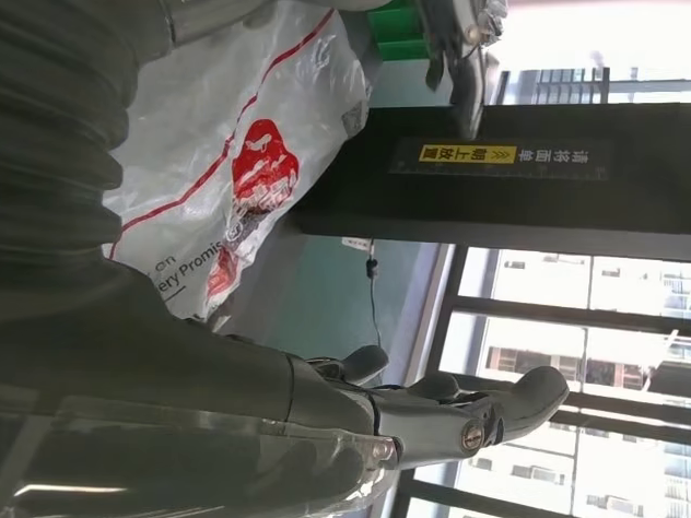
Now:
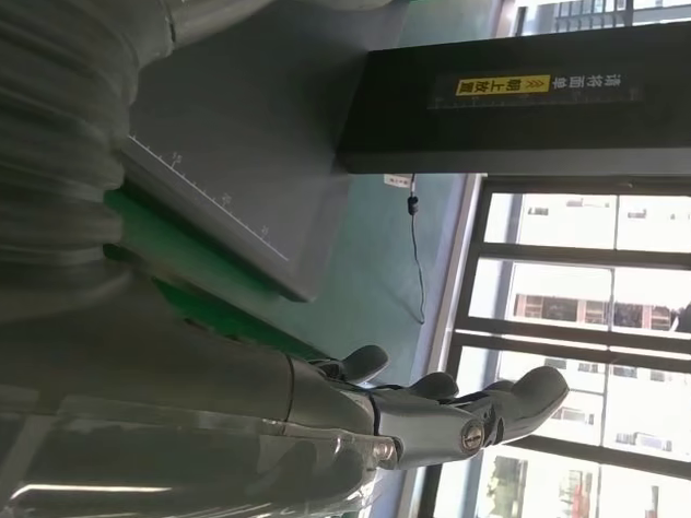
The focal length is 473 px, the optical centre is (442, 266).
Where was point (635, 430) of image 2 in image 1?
[606, 492]
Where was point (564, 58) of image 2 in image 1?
[532, 130]
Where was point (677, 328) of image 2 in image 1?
[649, 388]
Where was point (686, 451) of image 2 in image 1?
[657, 517]
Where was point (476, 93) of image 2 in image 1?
[439, 160]
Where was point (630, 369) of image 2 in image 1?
[601, 432]
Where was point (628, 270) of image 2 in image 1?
[600, 330]
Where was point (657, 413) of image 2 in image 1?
[628, 479]
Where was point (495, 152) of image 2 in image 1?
[456, 223]
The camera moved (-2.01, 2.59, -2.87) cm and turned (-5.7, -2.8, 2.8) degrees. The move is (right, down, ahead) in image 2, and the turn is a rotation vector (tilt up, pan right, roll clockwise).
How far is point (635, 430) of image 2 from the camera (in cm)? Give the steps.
Same point in image 1: (606, 492)
Lens distortion: small
Corrected for the turn = (606, 492) rotated by (5.7, 2.8, -2.8) degrees = (635, 432)
Disparity in y = 432 - 430 = 2 px, too small to triangulate
Estimated depth ≈ 258.4 cm
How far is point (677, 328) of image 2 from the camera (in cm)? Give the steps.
Same point in image 1: (649, 388)
Lens distortion: small
Corrected for the turn = (649, 388) rotated by (5.7, 2.8, -2.8) degrees = (677, 330)
Disparity in y = 330 - 328 = 2 px, too small to triangulate
Estimated depth ≈ 274.2 cm
